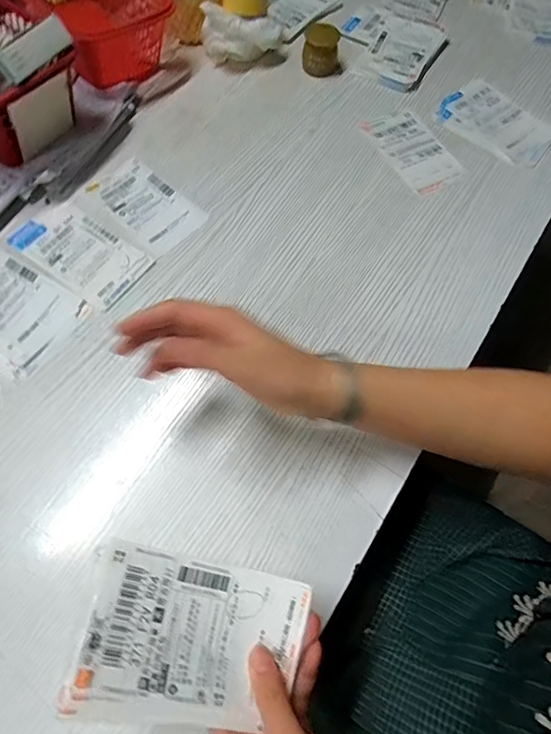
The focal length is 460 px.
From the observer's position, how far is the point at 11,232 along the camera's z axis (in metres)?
0.480

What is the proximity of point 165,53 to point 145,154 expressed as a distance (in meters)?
0.194

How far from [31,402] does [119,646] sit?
24.1 centimetres

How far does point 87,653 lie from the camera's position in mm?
247

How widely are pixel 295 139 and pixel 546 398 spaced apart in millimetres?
409

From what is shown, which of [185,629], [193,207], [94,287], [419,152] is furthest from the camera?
[419,152]

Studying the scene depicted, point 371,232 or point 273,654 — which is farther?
point 371,232

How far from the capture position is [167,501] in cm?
38.7

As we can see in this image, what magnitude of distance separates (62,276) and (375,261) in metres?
0.328

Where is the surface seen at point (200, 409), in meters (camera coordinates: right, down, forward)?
(-0.069, 0.039, 0.417)

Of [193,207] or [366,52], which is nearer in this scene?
[193,207]

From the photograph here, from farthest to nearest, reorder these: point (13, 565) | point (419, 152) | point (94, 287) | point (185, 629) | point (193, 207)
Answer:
point (419, 152) → point (193, 207) → point (94, 287) → point (13, 565) → point (185, 629)

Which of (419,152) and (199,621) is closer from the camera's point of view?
(199,621)

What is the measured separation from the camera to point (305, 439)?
16.42 inches

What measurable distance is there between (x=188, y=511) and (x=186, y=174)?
373 millimetres

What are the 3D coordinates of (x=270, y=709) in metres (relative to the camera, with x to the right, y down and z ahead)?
(-0.003, 0.194, 0.263)

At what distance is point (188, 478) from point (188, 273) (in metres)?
0.211

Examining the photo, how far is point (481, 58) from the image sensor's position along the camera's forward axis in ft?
2.135

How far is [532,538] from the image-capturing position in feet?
1.566

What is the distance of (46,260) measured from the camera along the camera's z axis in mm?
468

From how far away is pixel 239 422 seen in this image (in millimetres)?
417

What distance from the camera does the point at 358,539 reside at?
386 mm

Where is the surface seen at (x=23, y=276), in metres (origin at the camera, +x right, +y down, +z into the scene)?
(-0.256, -0.092, 0.457)
